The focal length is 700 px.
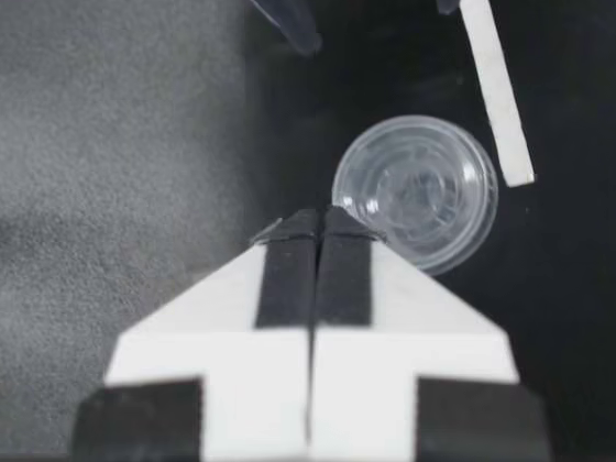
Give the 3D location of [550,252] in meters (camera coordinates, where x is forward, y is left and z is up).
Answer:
(0.212, -0.074, -0.007)

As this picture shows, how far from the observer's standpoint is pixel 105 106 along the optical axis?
0.906ft

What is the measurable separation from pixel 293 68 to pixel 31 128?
0.114 m

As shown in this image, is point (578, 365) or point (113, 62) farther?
point (113, 62)

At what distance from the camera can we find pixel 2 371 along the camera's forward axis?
269 mm

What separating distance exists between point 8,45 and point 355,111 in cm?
16.0

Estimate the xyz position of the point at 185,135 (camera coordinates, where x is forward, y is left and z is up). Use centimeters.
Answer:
(26.1, 4.6, 3.5)

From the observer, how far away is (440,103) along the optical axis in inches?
9.14

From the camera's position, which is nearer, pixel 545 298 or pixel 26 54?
pixel 545 298

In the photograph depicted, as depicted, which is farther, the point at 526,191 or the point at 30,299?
the point at 30,299

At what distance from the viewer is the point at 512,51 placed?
0.228 metres

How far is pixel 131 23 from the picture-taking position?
0.279 metres

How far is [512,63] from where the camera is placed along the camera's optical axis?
22.7cm

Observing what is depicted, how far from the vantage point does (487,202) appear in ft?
0.722

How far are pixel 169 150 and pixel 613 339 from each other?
0.165 metres

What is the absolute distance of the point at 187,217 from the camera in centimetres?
25.5

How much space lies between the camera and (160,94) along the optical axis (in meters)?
0.269

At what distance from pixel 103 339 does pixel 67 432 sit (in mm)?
36

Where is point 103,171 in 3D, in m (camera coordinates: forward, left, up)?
(0.271, 0.079, 0.023)

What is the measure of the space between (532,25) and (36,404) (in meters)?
0.221

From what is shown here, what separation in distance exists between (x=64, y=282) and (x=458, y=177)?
15.2 cm
